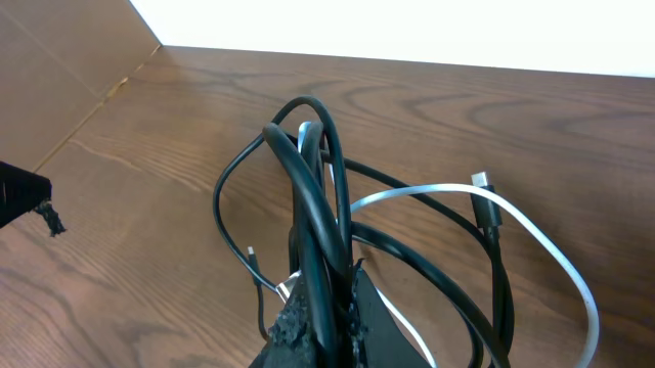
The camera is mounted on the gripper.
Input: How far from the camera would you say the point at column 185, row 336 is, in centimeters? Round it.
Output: 41 centimeters
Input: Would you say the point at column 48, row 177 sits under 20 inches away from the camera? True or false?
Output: False
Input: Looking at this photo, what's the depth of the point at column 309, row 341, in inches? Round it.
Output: 3 inches
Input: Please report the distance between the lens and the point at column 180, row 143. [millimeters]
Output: 628 millimeters
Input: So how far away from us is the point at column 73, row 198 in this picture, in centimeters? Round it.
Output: 62 centimeters
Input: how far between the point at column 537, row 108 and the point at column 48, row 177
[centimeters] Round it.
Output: 91 centimeters
